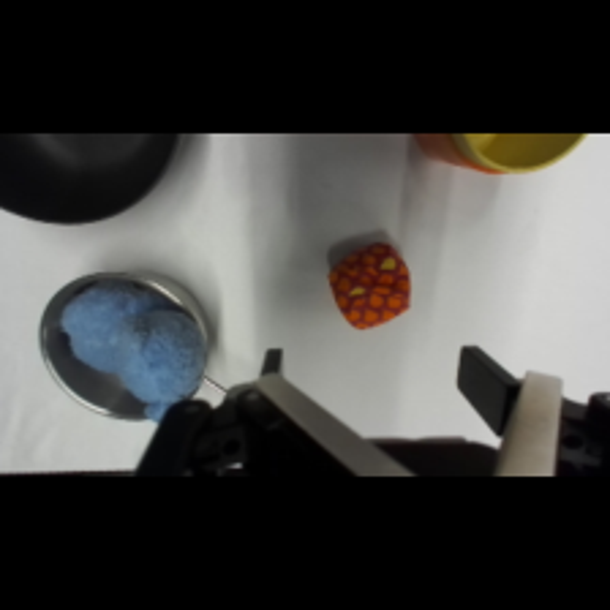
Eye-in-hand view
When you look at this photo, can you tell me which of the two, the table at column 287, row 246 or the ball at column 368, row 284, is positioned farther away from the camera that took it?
The table
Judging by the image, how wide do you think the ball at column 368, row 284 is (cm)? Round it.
Approx. 6 cm
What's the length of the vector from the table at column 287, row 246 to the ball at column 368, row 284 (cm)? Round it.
Approx. 8 cm
